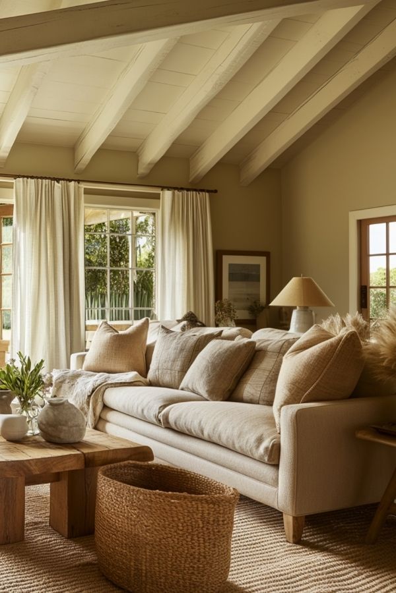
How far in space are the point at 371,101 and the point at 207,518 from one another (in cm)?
533

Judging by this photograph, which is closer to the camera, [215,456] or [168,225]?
[215,456]

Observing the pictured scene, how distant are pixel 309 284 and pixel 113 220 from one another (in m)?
2.64

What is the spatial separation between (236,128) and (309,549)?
15.3 feet

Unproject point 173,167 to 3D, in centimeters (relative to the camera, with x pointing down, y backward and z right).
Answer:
(-142, -733, -27)

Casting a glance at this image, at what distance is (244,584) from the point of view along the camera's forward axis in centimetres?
245

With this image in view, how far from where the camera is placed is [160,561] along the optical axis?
231 centimetres

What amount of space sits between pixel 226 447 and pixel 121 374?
1.82m

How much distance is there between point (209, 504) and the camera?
2.34m

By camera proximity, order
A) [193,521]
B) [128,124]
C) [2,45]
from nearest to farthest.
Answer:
1. [193,521]
2. [2,45]
3. [128,124]

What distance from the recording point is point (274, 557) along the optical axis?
2.69 meters

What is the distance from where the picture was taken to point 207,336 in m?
4.65

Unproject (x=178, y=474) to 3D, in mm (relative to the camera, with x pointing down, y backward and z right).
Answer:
(729, -2738, -80)

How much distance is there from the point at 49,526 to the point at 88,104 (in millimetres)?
4190

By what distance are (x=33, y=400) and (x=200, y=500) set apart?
1.22m

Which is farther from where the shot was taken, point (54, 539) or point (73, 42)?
point (73, 42)

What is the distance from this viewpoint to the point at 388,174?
6.40m

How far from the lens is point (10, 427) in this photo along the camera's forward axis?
307 cm

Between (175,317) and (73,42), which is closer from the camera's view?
(73,42)

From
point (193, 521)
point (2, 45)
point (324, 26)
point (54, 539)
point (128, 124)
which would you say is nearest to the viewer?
point (193, 521)

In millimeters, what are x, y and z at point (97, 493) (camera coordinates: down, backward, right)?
(780, -2635, -397)

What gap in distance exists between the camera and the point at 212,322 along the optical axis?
285 inches

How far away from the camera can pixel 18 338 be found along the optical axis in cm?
637
